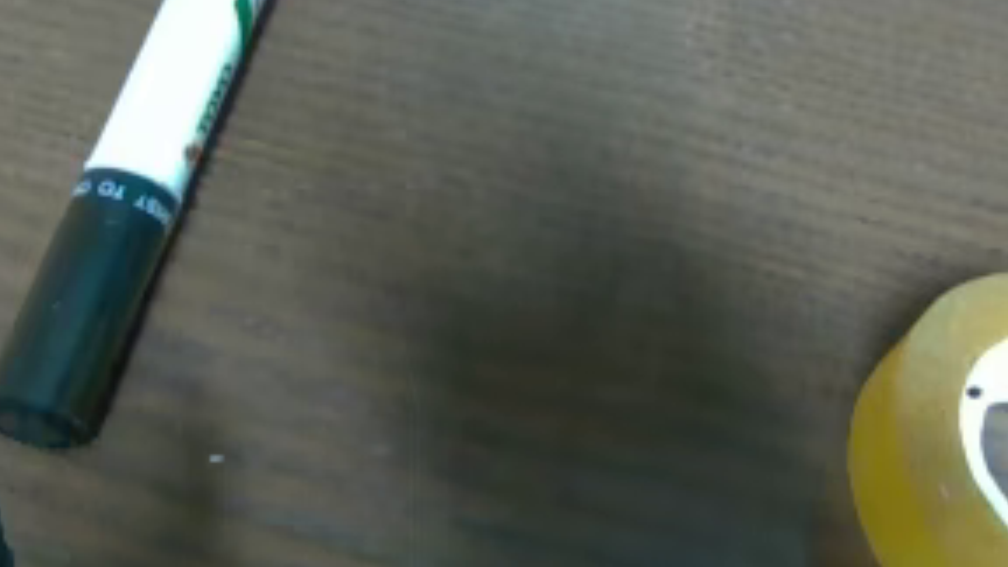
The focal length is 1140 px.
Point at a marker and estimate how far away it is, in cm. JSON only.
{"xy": [47, 397], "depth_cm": 15.5}
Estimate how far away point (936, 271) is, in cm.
19.0
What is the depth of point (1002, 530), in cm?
14.9
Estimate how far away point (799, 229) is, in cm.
19.2
